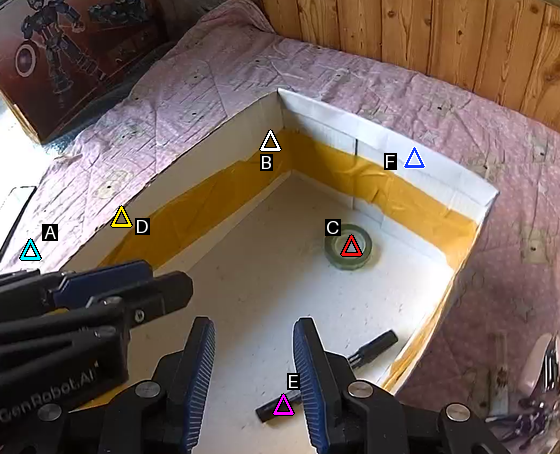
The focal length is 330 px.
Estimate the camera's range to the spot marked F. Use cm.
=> 24.3
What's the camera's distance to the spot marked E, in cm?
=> 24.0
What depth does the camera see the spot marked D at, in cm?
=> 23.6
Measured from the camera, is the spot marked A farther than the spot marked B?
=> Yes
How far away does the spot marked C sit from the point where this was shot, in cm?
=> 32.4
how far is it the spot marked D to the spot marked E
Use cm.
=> 19.8
